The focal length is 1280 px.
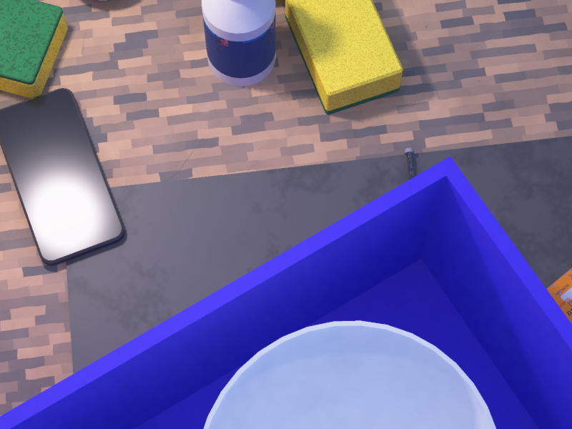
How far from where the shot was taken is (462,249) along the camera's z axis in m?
0.913

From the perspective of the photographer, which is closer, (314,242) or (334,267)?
(314,242)

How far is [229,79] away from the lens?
1.073 meters

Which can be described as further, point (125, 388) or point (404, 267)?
point (404, 267)

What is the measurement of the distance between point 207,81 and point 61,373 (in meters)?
0.274

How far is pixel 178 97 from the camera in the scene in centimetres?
107.6

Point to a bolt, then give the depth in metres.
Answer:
[410,161], 1.047 metres

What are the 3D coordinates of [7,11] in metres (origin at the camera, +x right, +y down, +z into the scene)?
(-0.232, -0.169, 1.068)

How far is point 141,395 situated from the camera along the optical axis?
90.0 cm

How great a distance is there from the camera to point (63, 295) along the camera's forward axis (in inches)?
39.83

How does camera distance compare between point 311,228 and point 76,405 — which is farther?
point 311,228

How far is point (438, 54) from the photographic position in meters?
1.092

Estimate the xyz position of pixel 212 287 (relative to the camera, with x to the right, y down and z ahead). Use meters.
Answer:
(-0.058, 0.057, 1.012)

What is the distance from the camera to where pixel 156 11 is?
1.107m

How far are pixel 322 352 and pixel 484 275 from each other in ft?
0.448

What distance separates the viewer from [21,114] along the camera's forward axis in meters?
1.058

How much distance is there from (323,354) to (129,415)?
0.170m

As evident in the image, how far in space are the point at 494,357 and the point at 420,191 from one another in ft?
0.602
